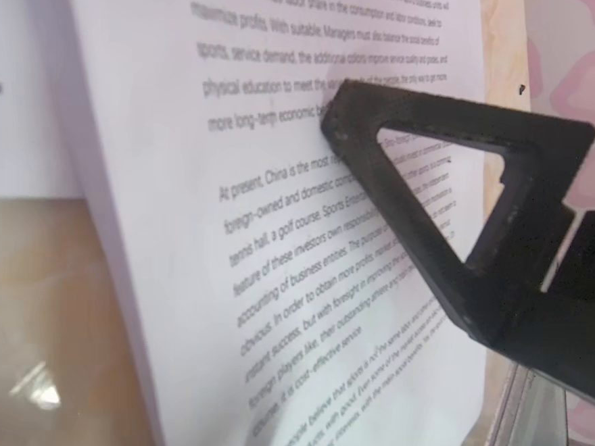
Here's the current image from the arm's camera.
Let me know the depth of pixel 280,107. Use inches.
around 4.4 in

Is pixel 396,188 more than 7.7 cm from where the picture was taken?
yes

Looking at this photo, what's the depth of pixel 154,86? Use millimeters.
around 83 mm

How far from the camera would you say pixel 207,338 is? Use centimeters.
around 9.7 cm

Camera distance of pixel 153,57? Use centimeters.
around 8.2 cm

